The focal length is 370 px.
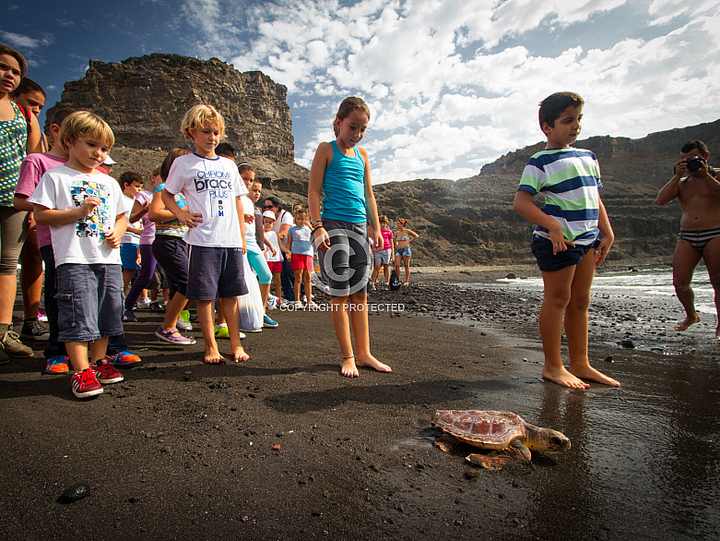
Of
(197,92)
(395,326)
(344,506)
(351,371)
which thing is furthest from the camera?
(197,92)

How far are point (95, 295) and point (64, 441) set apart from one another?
1.03 meters

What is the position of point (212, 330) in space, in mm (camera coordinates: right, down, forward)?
(-1231, 503, 3012)

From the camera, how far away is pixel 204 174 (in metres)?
2.95

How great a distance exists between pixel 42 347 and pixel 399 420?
3.39 meters

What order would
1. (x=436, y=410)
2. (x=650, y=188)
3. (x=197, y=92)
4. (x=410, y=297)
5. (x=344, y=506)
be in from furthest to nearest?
(x=197, y=92), (x=650, y=188), (x=410, y=297), (x=436, y=410), (x=344, y=506)

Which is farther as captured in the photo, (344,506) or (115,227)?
(115,227)

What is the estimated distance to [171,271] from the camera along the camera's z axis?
3.53m

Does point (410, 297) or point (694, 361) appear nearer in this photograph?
point (694, 361)

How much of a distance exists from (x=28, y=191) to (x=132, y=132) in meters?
73.0

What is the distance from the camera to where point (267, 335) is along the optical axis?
4149 mm

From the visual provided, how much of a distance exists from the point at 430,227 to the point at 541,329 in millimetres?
38725

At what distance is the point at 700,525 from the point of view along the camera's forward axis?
49.2 inches

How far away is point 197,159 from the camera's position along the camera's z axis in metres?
2.99

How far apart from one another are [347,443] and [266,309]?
4912 mm

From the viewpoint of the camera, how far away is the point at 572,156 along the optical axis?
2699 millimetres

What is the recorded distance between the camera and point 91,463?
1449mm

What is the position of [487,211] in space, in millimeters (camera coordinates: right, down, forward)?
(14676, -6793, 43634)

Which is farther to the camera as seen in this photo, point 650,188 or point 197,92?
point 197,92

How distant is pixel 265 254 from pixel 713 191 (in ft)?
19.5

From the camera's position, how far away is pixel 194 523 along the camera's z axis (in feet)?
3.80

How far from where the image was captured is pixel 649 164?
208 feet

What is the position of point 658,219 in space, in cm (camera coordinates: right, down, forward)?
(3402, -584, 4388)
